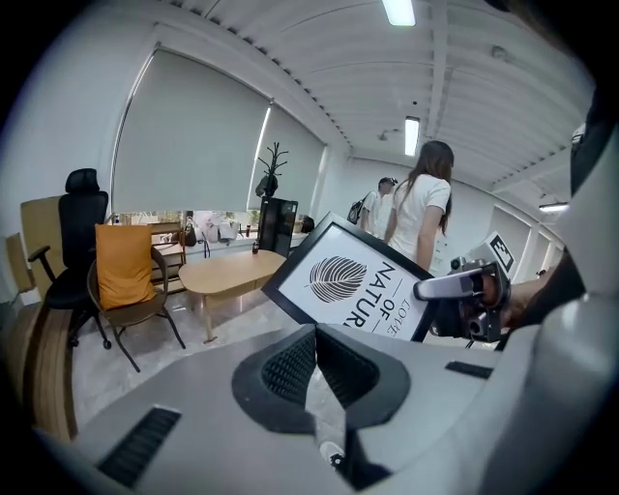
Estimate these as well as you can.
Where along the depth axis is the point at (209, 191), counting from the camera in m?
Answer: 1.58 m
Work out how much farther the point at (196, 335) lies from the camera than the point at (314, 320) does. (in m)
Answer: 0.70 m
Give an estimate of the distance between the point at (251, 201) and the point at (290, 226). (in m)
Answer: 0.75 m
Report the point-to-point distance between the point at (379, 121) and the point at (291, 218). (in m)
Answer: 2.45 m
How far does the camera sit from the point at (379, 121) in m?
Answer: 2.03 m
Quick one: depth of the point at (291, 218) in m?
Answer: 2.17 m
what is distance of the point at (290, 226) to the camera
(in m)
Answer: 2.21 m
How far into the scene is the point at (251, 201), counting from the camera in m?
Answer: 2.17 m
